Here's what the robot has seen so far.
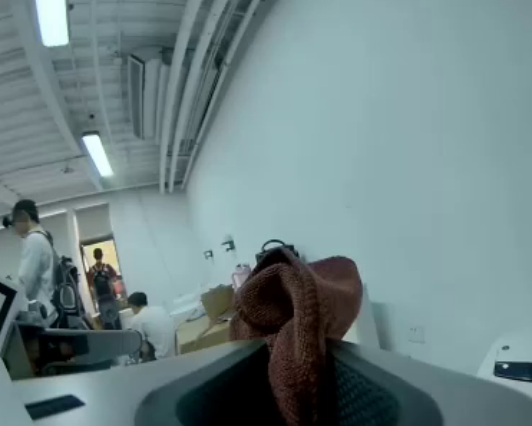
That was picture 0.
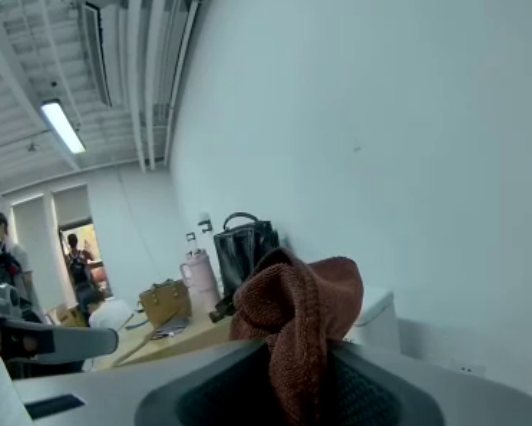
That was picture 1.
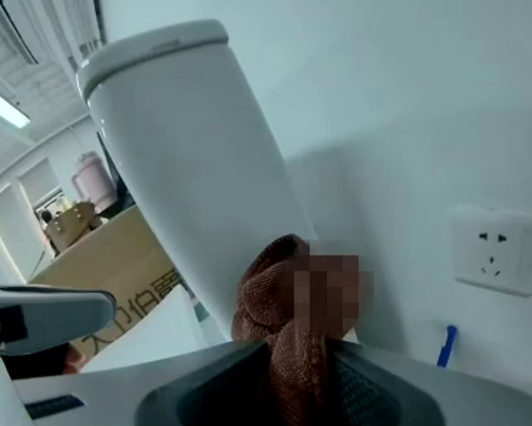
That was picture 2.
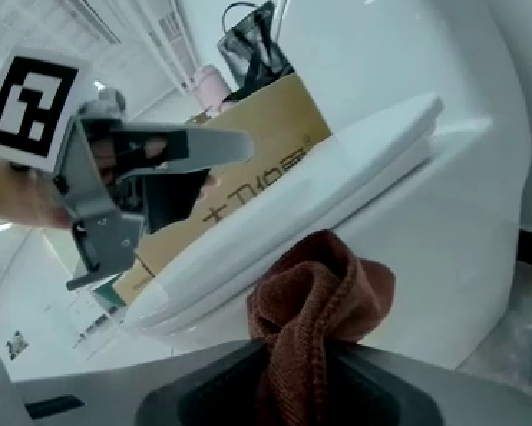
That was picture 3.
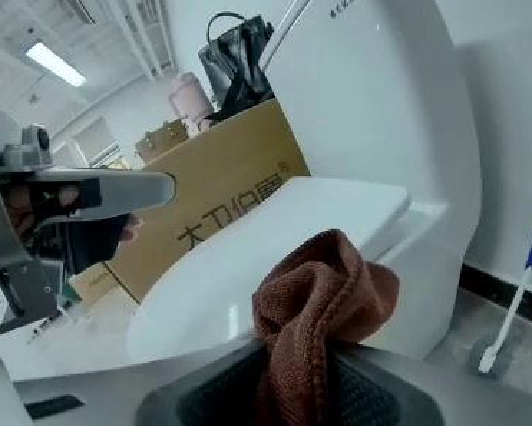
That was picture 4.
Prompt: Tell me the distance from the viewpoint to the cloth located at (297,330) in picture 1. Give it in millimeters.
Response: 83

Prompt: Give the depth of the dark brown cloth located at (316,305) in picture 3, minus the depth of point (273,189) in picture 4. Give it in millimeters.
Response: -543

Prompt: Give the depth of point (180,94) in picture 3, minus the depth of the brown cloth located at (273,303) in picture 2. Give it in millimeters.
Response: 3495

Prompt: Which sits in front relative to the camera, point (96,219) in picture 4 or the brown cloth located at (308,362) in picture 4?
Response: brown cloth located at (308,362) in picture 4

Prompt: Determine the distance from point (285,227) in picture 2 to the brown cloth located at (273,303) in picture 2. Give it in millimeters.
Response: 89

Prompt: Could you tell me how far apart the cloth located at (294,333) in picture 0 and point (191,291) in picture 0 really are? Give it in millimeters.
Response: 4306

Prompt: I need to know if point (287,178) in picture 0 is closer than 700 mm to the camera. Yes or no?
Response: no

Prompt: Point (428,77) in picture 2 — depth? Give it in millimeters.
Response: 129

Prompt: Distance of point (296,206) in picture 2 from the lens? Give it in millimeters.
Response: 187

